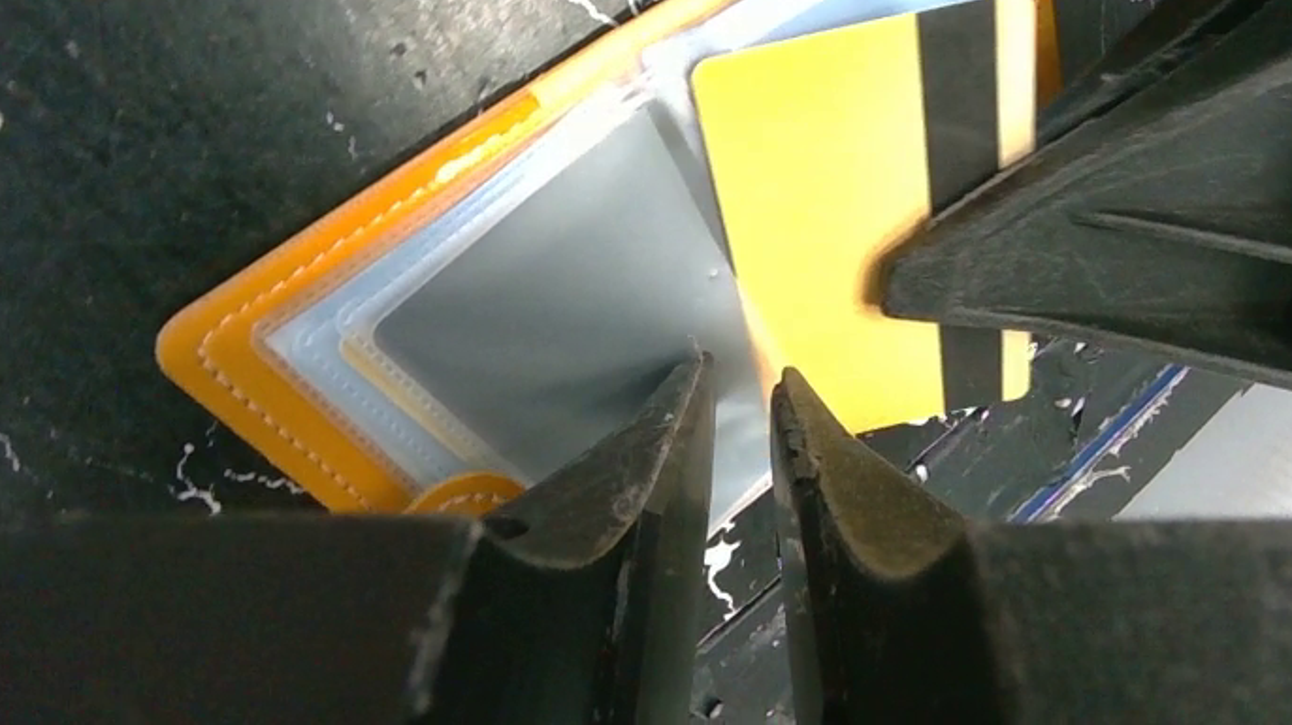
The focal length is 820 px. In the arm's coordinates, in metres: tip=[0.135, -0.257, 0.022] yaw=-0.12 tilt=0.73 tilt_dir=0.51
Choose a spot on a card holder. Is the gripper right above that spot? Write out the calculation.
Card holder: pixel (343, 434)
Going straight down, the gripper lands at: (724, 368)
Offset right in the image: about -0.064 m
Offset up in the image: about 0.012 m, after correcting for the viewing angle (in raw pixels, the point is below the landing spot)
Image right, in the arm's axes = (cos(yaw), sin(yaw)) = (cos(-0.12), sin(-0.12)) = (0.993, -0.120)
Image up, in the arm's axes = (-sin(yaw), cos(yaw)) = (0.120, 0.993)
Move = offset right * image right + offset up * image up = -0.064 * (0.993, -0.120) + 0.012 * (0.120, 0.993) = (-0.062, 0.020) m
Target = tip + move = (0.135, -0.257) + (-0.062, 0.020) = (0.073, -0.237) m
Length of the move = sqrt((-0.062)^2 + 0.020^2) = 0.065 m
Lined up (within 0.02 m)? 0.065 >= 0.02, so no
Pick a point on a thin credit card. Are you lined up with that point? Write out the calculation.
Thin credit card: pixel (865, 117)
Going straight down, the gripper lands at: (724, 368)
Offset right in the image: about 0.019 m
Offset up in the image: about 0.048 m
Image right, in the arm's axes = (cos(yaw), sin(yaw)) = (cos(-0.12), sin(-0.12)) = (0.993, -0.120)
Image up, in the arm's axes = (-sin(yaw), cos(yaw)) = (0.120, 0.993)
Move = offset right * image right + offset up * image up = 0.019 * (0.993, -0.120) + 0.048 * (0.120, 0.993) = (0.025, 0.045) m
Target = tip + move = (0.135, -0.257) + (0.025, 0.045) = (0.160, -0.212) m
Length of the move = sqrt(0.025^2 + 0.045^2) = 0.051 m
Lined up (within 0.02 m)? 0.051 >= 0.02, so no
